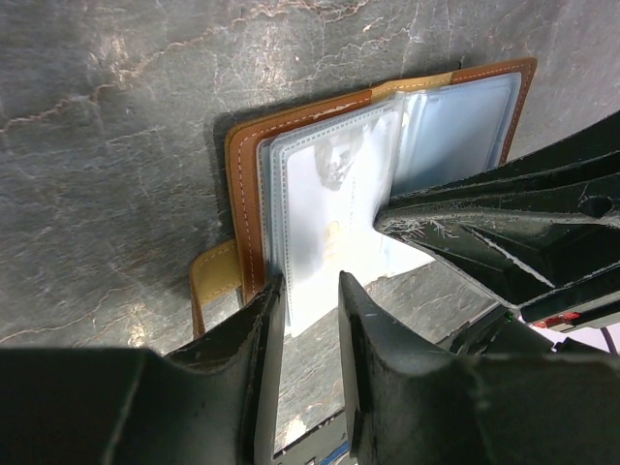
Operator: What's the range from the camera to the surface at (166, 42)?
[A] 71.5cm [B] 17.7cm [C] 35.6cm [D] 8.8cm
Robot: D
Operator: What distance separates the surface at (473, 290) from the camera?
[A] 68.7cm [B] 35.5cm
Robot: B
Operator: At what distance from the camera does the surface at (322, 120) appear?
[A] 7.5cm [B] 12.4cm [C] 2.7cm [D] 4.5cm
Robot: B
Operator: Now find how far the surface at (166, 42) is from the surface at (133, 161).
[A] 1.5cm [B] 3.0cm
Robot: B
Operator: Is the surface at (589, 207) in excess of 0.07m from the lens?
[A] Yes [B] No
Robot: A
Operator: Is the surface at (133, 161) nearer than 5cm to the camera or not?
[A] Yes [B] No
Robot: B
